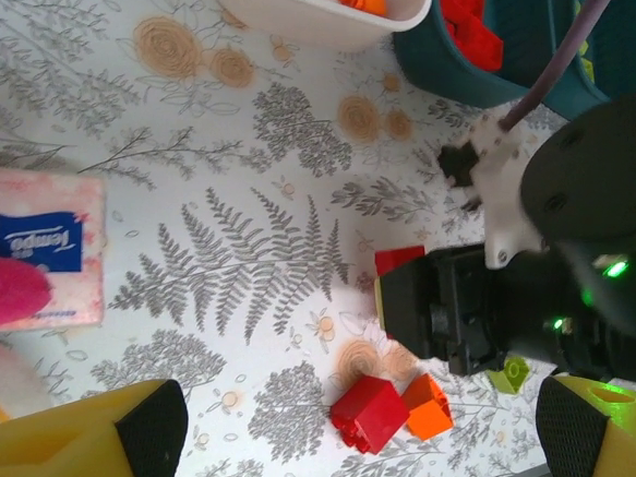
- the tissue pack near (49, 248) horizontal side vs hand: left
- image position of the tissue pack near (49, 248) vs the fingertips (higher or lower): higher
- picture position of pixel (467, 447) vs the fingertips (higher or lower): lower
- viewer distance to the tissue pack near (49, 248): 196 mm
